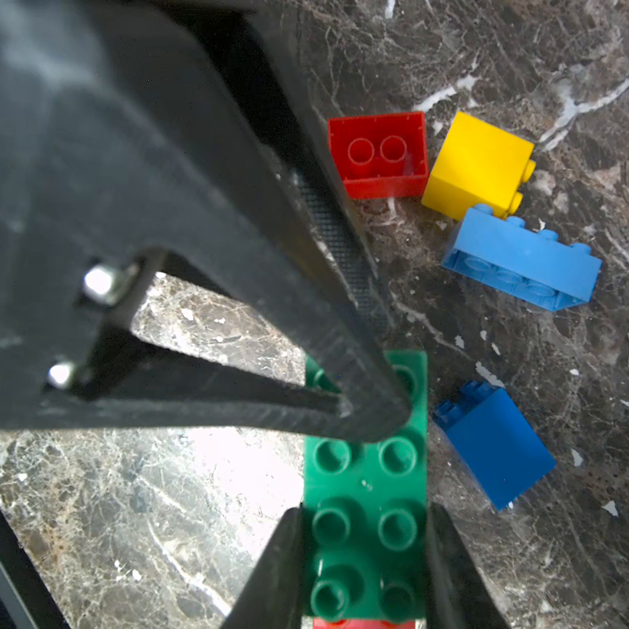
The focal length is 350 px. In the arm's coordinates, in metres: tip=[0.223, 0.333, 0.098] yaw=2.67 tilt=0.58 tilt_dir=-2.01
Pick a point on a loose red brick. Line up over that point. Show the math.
Loose red brick: pixel (381, 155)
Going straight down, the gripper lands at: (360, 524)
Offset right in the image ≈ 0.008 m
Offset up in the image ≈ 0.136 m
Image right, in the arm's axes = (cos(yaw), sin(yaw)) = (cos(2.67), sin(2.67)) = (-0.891, 0.454)
Image up, in the arm's axes = (-sin(yaw), cos(yaw)) = (-0.454, -0.891)
Move = offset right × image right + offset up × image up = 0.008 × (-0.891, 0.454) + 0.136 × (-0.454, -0.891) = (-0.069, -0.118) m
New position = tip + move = (0.223, 0.333) + (-0.069, -0.118) = (0.154, 0.215) m
Length of the move = √((-0.069)² + (-0.118)²) = 0.137 m
Lined up before the move (within 0.02 m)? 0.137 ≥ 0.02, so no
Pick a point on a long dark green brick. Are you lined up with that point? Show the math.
Long dark green brick: pixel (367, 490)
Going straight down, the gripper lands at: (360, 524)
Offset right in the image ≈ 0.001 m
Offset up in the image ≈ 0.011 m
Image right, in the arm's axes = (cos(yaw), sin(yaw)) = (cos(2.67), sin(2.67)) = (-0.891, 0.454)
Image up, in the arm's axes = (-sin(yaw), cos(yaw)) = (-0.454, -0.891)
Move = offset right × image right + offset up × image up = 0.001 × (-0.891, 0.454) + 0.011 × (-0.454, -0.891) = (-0.006, -0.009) m
New position = tip + move = (0.223, 0.333) + (-0.006, -0.009) = (0.217, 0.324) m
Length of the move = √((-0.006)² + (-0.009)²) = 0.011 m
Lined up (within 0.02 m)? 0.011 < 0.02, so yes
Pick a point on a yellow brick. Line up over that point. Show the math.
Yellow brick: pixel (476, 163)
Going straight down, the gripper lands at: (360, 524)
Offset right in the image ≈ 0.051 m
Offset up in the image ≈ 0.127 m
Image right, in the arm's axes = (cos(yaw), sin(yaw)) = (cos(2.67), sin(2.67)) = (-0.891, 0.454)
Image up, in the arm's axes = (-sin(yaw), cos(yaw)) = (-0.454, -0.891)
Move = offset right × image right + offset up × image up = 0.051 × (-0.891, 0.454) + 0.127 × (-0.454, -0.891) = (-0.103, -0.090) m
New position = tip + move = (0.223, 0.333) + (-0.103, -0.090) = (0.120, 0.243) m
Length of the move = √((-0.103)² + (-0.090)²) = 0.137 m
Lined up before the move (within 0.02 m)? 0.137 ≥ 0.02, so no
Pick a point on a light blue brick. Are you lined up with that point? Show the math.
Light blue brick: pixel (522, 262)
Going straight down, the gripper lands at: (360, 524)
Offset right in the image ≈ 0.070 m
Offset up in the image ≈ 0.084 m
Image right, in the arm's axes = (cos(yaw), sin(yaw)) = (cos(2.67), sin(2.67)) = (-0.891, 0.454)
Image up, in the arm's axes = (-sin(yaw), cos(yaw)) = (-0.454, -0.891)
Move = offset right × image right + offset up × image up = 0.070 × (-0.891, 0.454) + 0.084 × (-0.454, -0.891) = (-0.101, -0.043) m
New position = tip + move = (0.223, 0.333) + (-0.101, -0.043) = (0.122, 0.290) m
Length of the move = √((-0.101)² + (-0.043)²) = 0.110 m
Lined up (within 0.02 m)? 0.110 ≥ 0.02, so no
